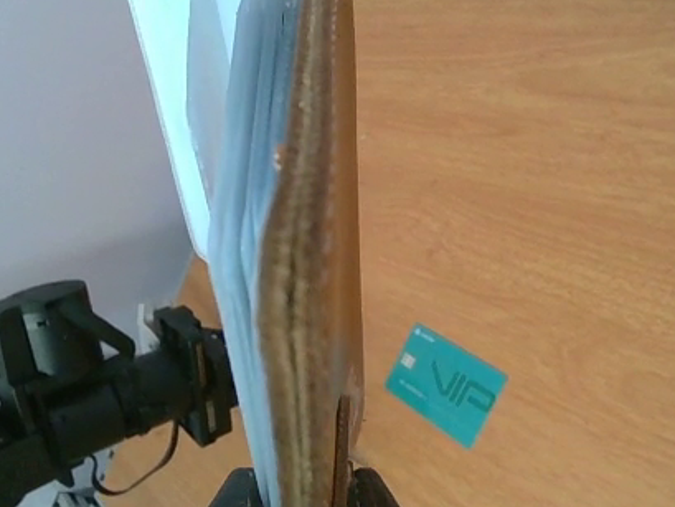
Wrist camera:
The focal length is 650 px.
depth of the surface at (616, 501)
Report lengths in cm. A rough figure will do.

35

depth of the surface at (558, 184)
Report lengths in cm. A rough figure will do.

43

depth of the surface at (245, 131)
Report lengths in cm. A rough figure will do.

8

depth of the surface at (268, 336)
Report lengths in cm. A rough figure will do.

7

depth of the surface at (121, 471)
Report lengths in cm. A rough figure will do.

68

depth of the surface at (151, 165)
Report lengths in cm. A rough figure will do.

73

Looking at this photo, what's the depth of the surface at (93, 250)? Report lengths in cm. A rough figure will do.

71

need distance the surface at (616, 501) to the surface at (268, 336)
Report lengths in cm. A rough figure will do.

34

